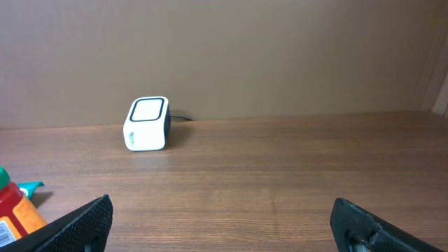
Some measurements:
### Tell me the horizontal and vertical moves to align the end effector with the red bottle located at (22,220). (Unit: mm) Roughly is fine. Don't use digits.
one hundred seventy-five millimetres left; eighty-eight millimetres down

### Range to the red bottle located at (22,220)? (Unit: mm) Roughly is fine. Don't use digits.
one hundred ninety-eight millimetres

### Work out how far left or right the pale green packet located at (29,187) is from the claw. (Unit: mm) Roughly is fine. Don't use digits.
three hundred twenty-three millimetres left

### Please report the distance between the lens and the pale green packet located at (29,187). (Unit: mm) Roughly is fine. Don't use digits.
three hundred seventy-five millimetres

